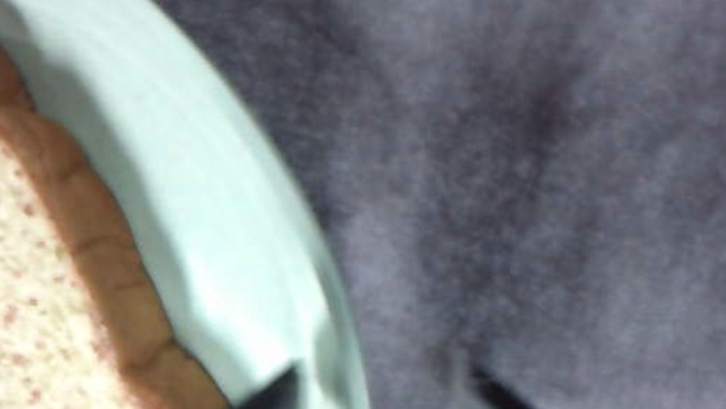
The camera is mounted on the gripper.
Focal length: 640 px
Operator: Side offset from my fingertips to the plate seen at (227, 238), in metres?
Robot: left 0.033 metres
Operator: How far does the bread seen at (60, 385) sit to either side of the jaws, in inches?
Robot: left 2.8 inches
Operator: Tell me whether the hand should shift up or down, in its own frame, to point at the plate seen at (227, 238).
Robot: up
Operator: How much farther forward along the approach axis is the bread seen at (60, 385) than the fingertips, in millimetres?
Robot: 8 millimetres
